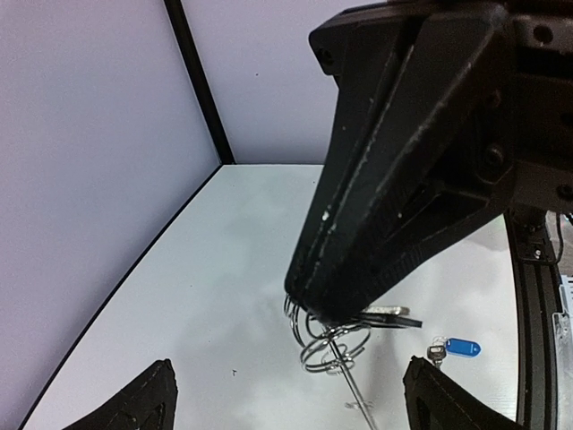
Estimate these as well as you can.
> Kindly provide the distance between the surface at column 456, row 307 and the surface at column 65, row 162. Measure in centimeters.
68.9 cm.
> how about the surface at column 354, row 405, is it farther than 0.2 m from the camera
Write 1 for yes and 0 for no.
1
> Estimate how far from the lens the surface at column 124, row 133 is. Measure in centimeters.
58.0 cm.
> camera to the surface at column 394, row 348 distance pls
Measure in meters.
0.354 m.
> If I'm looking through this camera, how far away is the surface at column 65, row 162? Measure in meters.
0.468 m.
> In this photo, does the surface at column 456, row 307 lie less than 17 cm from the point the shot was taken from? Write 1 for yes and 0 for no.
0
